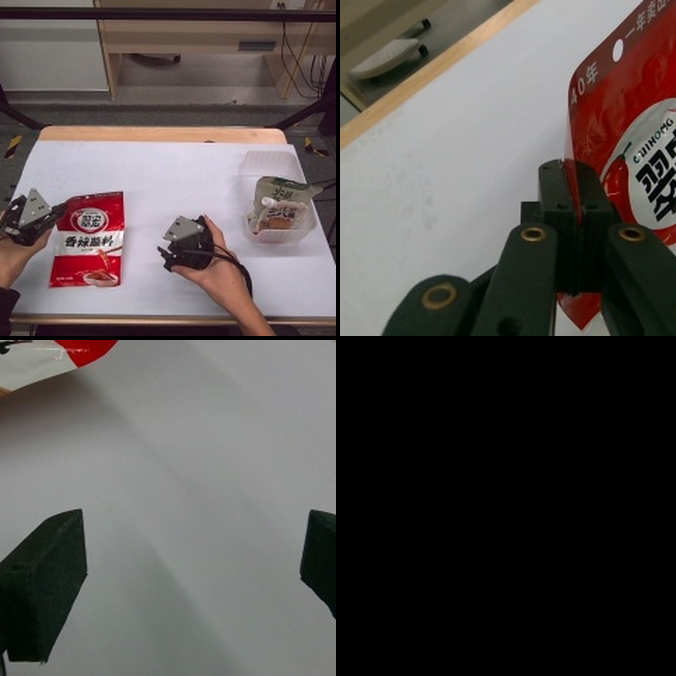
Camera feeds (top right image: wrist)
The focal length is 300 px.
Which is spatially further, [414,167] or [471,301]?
[414,167]

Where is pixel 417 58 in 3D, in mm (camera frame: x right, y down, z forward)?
(-516, -634, 1793)

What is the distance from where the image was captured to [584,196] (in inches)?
3.35

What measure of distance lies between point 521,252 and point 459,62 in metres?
0.356

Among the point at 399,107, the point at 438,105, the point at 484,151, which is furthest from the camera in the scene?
the point at 399,107

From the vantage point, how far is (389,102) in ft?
1.402

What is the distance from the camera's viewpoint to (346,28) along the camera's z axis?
46.67 inches

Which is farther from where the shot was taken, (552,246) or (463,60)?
(463,60)

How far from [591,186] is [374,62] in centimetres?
190.2

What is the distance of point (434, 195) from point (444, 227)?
0.118 ft

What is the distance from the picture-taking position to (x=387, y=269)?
0.790ft

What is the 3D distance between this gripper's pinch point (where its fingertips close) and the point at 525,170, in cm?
13.2

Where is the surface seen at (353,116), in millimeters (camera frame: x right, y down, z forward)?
(-650, -216, 1334)

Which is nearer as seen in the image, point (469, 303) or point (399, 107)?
point (469, 303)

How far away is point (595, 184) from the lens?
92 mm

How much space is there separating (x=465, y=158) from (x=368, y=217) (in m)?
0.101

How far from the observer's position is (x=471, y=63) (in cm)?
37.2

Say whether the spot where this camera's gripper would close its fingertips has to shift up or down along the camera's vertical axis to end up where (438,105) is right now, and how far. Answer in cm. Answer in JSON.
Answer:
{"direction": "up", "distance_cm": 7.6}

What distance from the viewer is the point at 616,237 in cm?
6.9

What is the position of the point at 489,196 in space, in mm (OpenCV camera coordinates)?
(-14, 23, 243)

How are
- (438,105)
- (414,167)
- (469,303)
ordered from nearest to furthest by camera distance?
(469,303) < (414,167) < (438,105)

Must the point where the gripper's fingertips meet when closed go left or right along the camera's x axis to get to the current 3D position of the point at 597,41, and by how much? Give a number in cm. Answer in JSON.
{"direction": "right", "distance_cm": 7.3}

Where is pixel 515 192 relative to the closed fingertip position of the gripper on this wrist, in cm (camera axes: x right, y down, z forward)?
(-1.2, 1.1, 12.3)

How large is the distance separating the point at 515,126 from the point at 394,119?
162mm

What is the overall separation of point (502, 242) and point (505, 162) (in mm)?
71

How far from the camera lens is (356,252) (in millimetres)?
263

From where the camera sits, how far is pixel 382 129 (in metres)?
0.357
